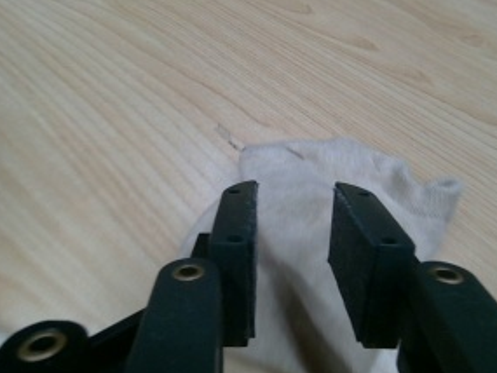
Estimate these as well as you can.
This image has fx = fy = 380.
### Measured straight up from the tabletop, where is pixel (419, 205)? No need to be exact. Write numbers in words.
zero inches

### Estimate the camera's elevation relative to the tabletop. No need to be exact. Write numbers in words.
five inches

